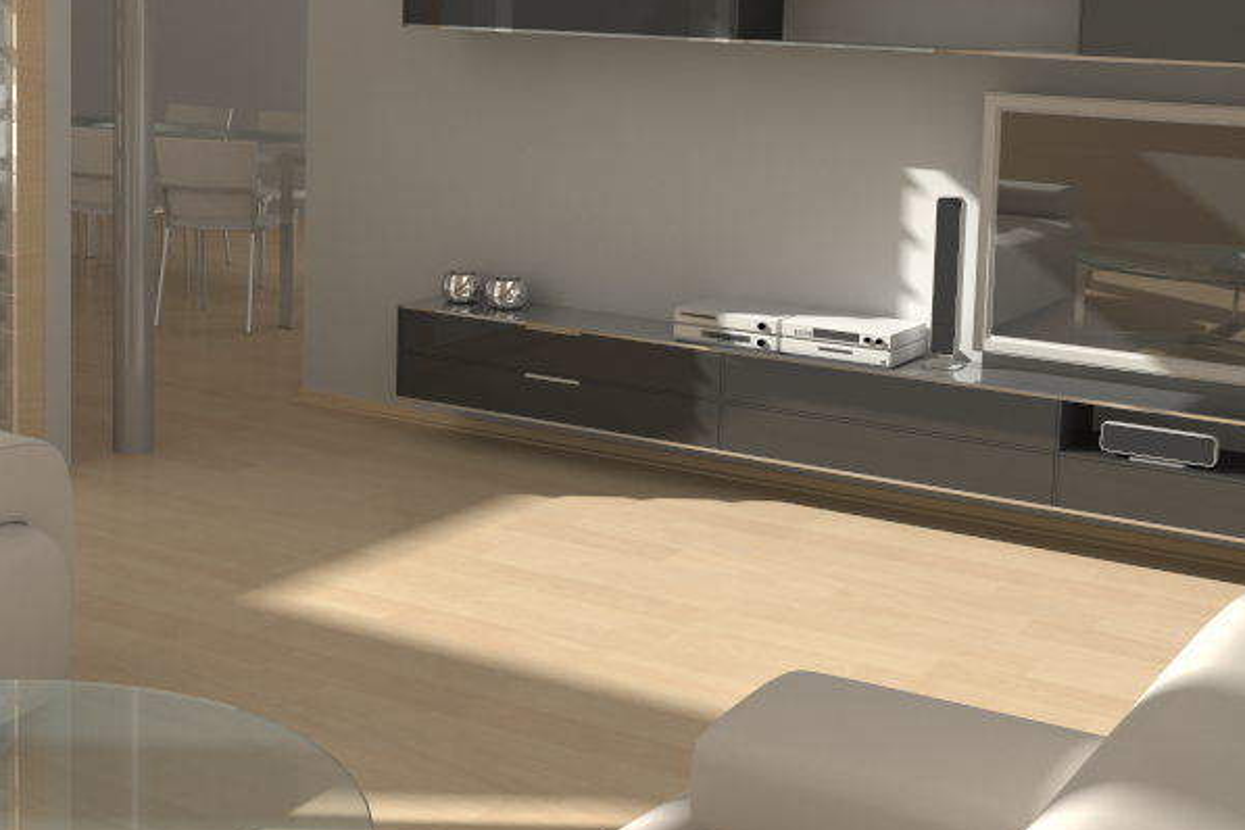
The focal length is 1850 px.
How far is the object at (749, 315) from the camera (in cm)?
551.5
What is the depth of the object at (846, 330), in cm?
534.4
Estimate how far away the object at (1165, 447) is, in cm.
483.3
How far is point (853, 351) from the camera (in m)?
5.33
